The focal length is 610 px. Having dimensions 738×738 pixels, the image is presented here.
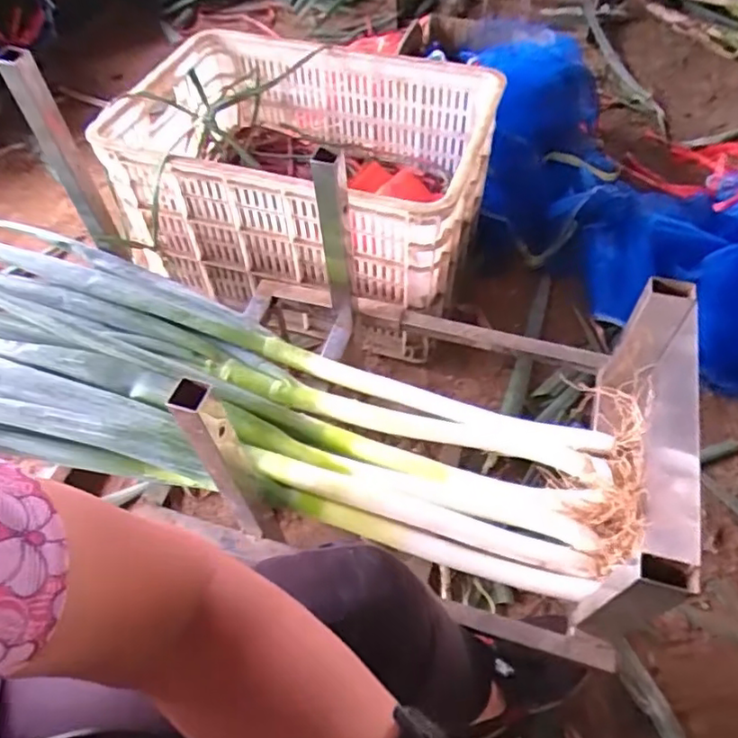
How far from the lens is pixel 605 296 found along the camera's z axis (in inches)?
39.21

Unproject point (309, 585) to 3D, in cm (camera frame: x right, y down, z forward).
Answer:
(-3.3, 11.9, 33.5)

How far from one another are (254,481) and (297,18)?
147.4 cm

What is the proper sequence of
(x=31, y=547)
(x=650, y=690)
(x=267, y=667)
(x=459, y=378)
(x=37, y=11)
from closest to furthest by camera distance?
1. (x=31, y=547)
2. (x=267, y=667)
3. (x=650, y=690)
4. (x=459, y=378)
5. (x=37, y=11)

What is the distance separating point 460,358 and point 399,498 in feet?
1.26

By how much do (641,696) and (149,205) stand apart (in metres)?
0.88

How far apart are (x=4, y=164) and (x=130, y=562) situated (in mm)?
1348

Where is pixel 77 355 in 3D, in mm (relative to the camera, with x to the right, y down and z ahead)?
(-304, -14, 637)

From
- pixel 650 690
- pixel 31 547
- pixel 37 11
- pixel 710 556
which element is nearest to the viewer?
pixel 31 547

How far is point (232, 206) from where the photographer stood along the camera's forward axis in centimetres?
83.7

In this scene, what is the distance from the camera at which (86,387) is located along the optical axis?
0.62 metres

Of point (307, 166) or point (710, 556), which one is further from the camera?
point (307, 166)

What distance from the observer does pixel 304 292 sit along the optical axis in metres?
0.77

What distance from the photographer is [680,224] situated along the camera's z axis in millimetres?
1036

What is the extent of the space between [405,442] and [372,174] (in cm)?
52.1

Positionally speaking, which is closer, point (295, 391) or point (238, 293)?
point (295, 391)

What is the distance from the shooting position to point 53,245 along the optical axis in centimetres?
83.5

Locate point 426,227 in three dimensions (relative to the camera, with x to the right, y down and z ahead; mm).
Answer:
(69, -171, 736)

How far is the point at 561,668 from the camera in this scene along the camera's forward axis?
65.3cm

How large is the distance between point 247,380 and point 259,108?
60.3cm

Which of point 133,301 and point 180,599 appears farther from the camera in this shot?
point 133,301

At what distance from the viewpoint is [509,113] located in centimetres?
109.1

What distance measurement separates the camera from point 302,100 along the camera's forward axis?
3.477ft
